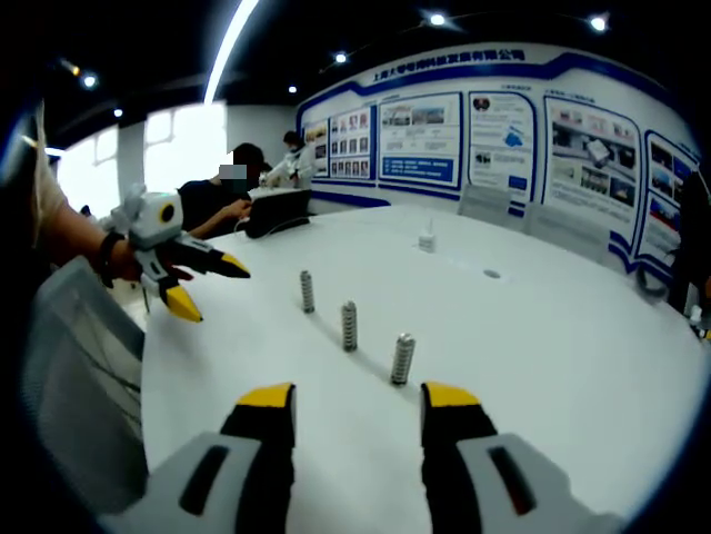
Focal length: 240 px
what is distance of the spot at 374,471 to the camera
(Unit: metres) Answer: 0.125
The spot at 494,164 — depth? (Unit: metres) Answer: 1.687
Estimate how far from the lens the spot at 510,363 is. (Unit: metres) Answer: 0.214
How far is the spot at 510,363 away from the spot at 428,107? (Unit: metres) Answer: 2.649
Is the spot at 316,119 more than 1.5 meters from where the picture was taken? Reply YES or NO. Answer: YES
